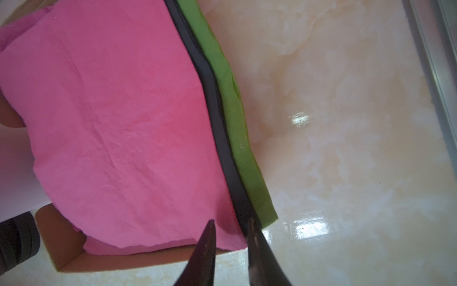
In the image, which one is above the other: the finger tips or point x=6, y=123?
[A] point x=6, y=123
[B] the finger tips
[A] point x=6, y=123

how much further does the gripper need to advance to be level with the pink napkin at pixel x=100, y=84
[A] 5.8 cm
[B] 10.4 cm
[A] 5.8 cm

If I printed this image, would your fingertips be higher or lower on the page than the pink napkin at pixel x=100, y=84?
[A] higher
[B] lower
[B] lower

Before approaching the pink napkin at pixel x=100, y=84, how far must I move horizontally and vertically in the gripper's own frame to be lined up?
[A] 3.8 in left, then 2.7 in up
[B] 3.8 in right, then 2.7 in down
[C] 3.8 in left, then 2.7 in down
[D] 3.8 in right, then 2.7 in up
[A] 3.8 in left, then 2.7 in up

